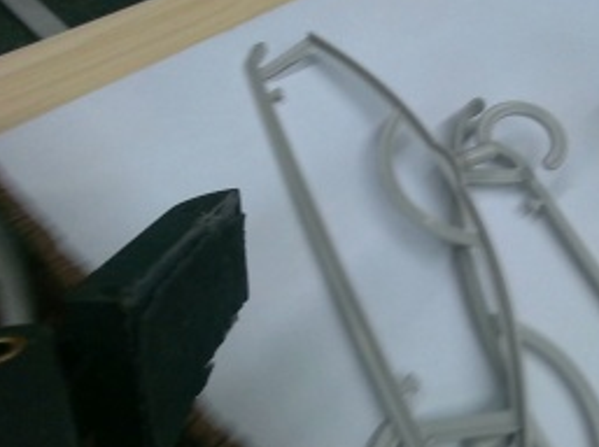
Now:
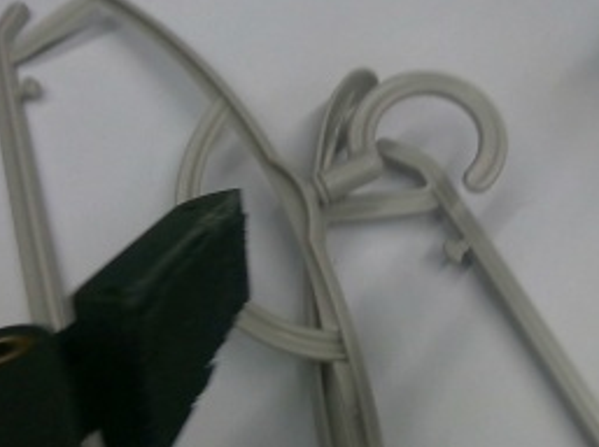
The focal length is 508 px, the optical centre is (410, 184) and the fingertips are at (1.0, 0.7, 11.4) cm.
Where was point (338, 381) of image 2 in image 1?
[474, 259]
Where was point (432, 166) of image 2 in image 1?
[519, 157]
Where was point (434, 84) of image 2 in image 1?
[523, 109]
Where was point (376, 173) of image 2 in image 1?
[490, 156]
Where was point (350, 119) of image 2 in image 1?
[479, 123]
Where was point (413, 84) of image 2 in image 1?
[511, 109]
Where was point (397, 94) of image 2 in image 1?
[501, 113]
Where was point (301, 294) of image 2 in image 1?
[448, 216]
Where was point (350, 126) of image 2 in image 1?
[479, 127]
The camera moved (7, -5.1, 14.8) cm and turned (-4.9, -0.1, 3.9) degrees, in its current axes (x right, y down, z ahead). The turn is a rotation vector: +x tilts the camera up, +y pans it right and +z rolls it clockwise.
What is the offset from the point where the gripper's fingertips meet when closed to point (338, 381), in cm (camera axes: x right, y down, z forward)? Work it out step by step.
Same point in image 1: (474, 259)
Lens distortion: small
Corrected for the turn = (474, 259) rotated by (4.9, 0.1, -3.9) degrees = (478, 211)
Parallax in y = 211 − 381 = -170 px
Pixels from centre = 211 − 184 = 27 px
Depth = (focal length × move down − pixels from centre × move ahead) ÷ parallax = (508 × (-5.1) − 27 × 14.8) ÷ (-170) = (-2590.8 − 399.6) ÷ (-170) = -2990.4 ÷ (-170) = 17.6 cm
Right of the camera = (x − centre x) × depth ÷ focal length = (338 − 410) × 17.6 ÷ 508 = -2.5 cm
Down from the camera = (y − centre y) × depth ÷ focal length = (381 − 184) × 17.6 ÷ 508 = 6.8 cm
Offset = (right, down, depth) − fingertips = (-2.5, 6.8, 17.6) − (1.0, 0.7, 11.4) = (-3.5, 6.1, 6.2) cm
Between the fingers? no
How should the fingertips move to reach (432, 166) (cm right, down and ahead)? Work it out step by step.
Same point in image 1: (519, 157)
Lens distortion: small
Corrected for the turn = (519, 157) rotated by (4.9, 0.1, -3.9) degrees = (517, 106)
Parallax in x = 517 − 432 = 85 px
Pixels from centre = 517 − 410 = 107 px
Depth = (focal length × move right − pixels from centre × move ahead) ÷ parallax = (508 × 7 − 107 × 14.8) ÷ 85 = (3556 − 1583.6) ÷ 85 = 1972.4 ÷ 85 = 23.2 cm
Right of the camera = (x − centre x) × depth ÷ focal length = (432 − 410) × 23.2 ÷ 508 = 1.0 cm
Down from the camera = (y − centre y) × depth ÷ focal length = (166 − 184) × 23.2 ÷ 508 = -0.8 cm
Offset = (right, down, depth) − fingertips = (1.0, -0.8, 23.2) − (1.0, 0.7, 11.4) = (0.0, -1.5, 11.8) cm
Between the fingers? no
